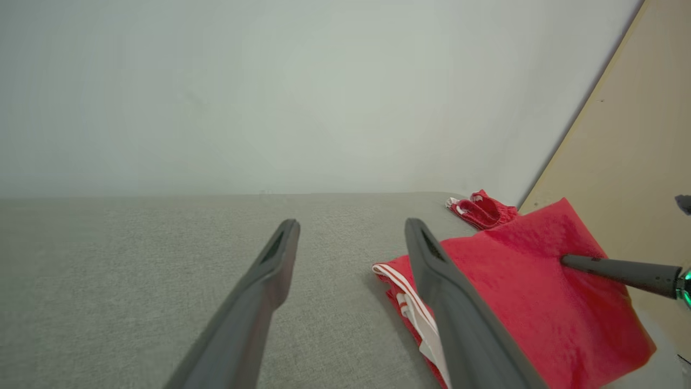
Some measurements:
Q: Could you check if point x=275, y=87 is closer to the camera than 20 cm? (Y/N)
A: N
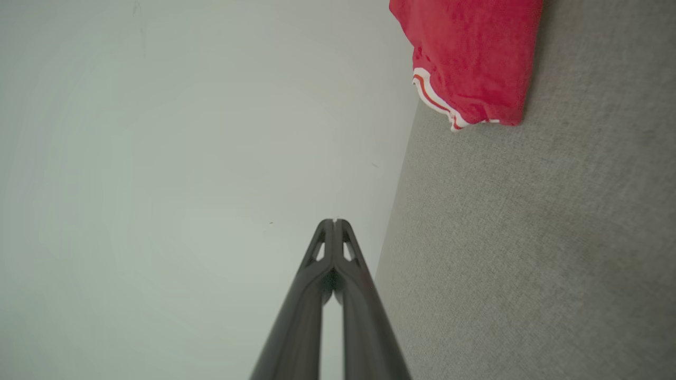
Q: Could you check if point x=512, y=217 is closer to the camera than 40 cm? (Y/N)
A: Y
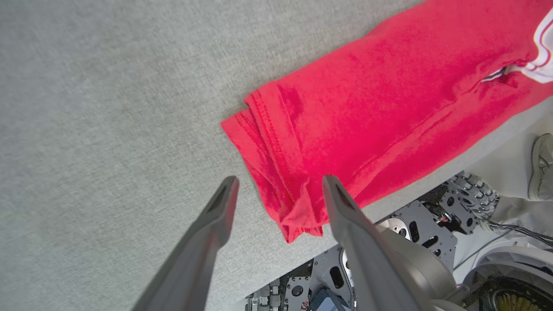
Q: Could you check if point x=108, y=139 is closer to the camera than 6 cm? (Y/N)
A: N
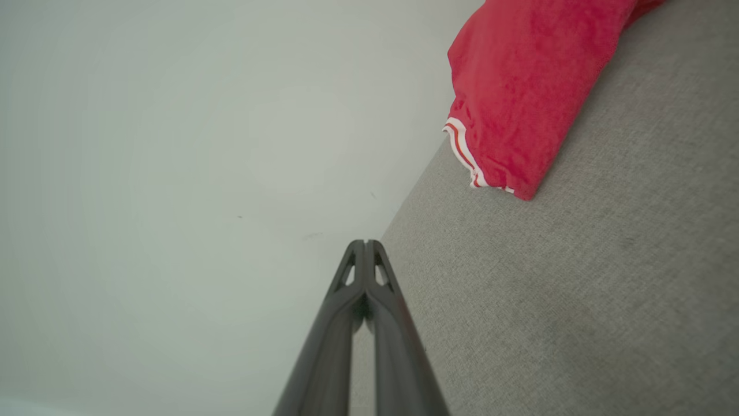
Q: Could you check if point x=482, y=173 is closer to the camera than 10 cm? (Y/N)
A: N
